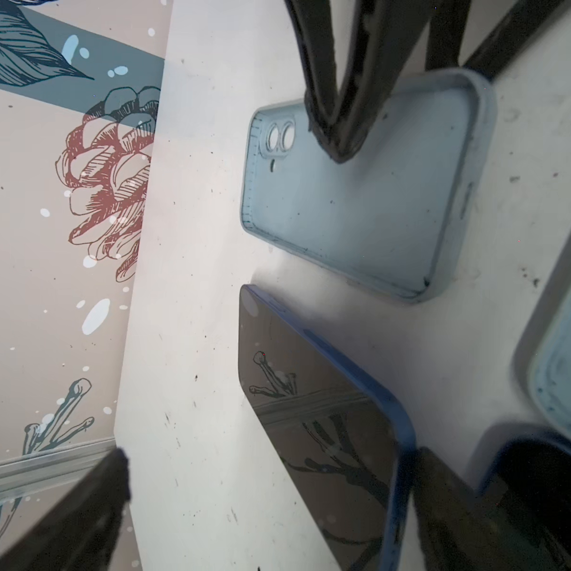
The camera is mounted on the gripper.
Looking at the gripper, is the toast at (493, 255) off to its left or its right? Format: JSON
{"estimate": null}
